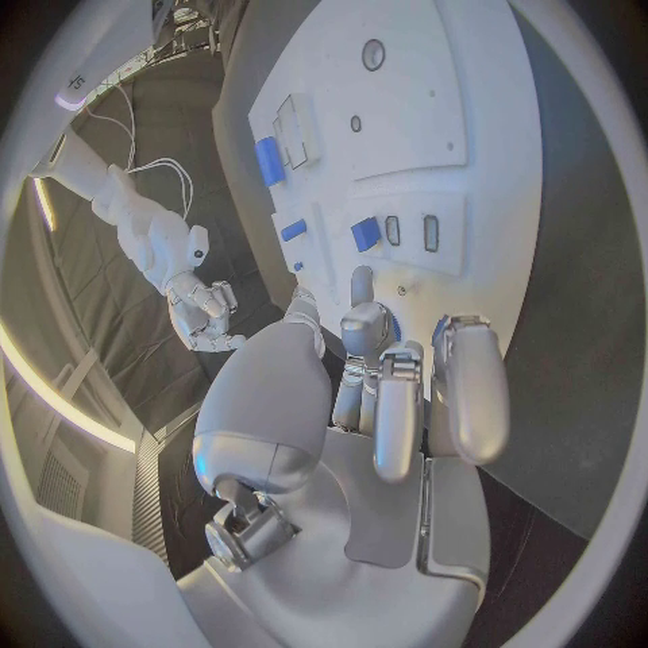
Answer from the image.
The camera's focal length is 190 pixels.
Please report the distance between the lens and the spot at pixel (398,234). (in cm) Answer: 15.0
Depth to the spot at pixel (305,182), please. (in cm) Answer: 22.8
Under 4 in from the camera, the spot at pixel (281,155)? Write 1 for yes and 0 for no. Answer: 0
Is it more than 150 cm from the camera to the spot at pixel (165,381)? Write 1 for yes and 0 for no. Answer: 0
